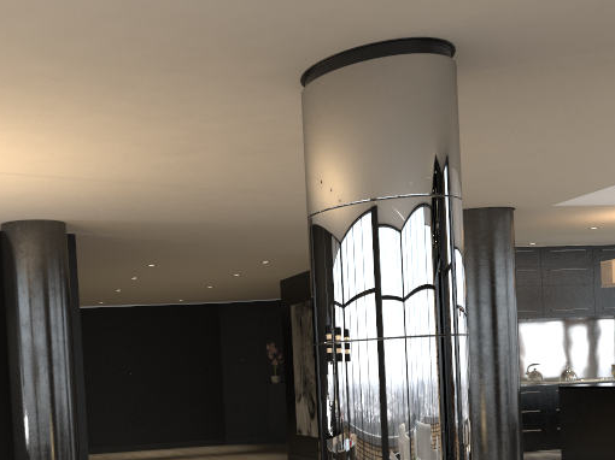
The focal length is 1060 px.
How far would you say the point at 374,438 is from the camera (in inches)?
179

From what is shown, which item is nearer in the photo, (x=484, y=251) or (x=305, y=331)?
(x=484, y=251)

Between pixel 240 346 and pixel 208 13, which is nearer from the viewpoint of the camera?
pixel 208 13

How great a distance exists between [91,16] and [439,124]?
4.91 feet

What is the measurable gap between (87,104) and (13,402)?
424 cm

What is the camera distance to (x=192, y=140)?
636 cm

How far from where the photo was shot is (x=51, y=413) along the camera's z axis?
876 cm

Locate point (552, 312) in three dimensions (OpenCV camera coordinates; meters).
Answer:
(3.02, 1.02, 13.20)

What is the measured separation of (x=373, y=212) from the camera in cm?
465

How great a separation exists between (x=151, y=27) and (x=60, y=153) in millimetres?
2352

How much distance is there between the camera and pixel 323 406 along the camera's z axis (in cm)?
485

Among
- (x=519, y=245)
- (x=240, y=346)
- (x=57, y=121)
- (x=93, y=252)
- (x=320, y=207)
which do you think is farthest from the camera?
(x=240, y=346)

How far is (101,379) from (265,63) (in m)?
15.5

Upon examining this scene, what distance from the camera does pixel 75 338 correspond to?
9749 millimetres

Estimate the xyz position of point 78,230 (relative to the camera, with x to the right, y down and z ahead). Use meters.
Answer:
(-2.07, 0.01, 9.75)

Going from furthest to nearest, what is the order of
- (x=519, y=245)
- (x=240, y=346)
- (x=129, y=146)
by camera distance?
(x=240, y=346) → (x=519, y=245) → (x=129, y=146)

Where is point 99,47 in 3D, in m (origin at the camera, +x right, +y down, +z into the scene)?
(-0.86, -0.74, 4.55)

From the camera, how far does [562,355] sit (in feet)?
45.7

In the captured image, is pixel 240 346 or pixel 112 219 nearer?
pixel 112 219

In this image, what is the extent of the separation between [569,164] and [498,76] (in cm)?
267

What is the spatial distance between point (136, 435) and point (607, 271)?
11.3m

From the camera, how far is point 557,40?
191 inches

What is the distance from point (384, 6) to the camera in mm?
4281
